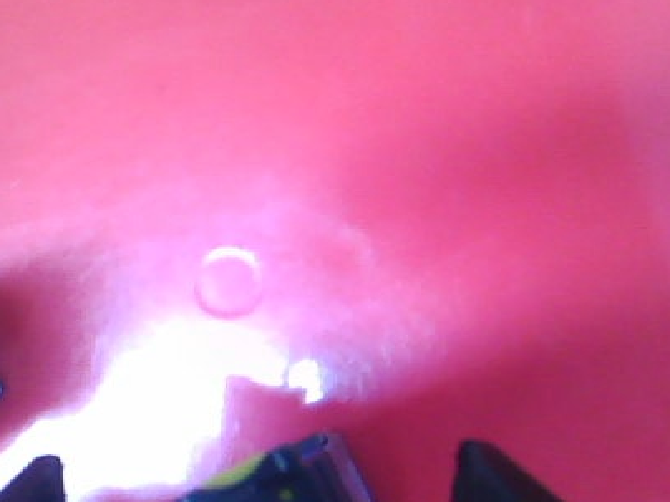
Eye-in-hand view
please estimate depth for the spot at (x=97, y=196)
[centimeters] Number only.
18.3

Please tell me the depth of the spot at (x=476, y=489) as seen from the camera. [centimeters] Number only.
10.4

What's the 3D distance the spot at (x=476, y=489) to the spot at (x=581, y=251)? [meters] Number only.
0.083

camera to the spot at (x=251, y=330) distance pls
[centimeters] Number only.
17.8

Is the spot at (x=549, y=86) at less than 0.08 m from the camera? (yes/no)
no

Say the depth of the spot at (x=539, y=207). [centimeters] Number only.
17.6

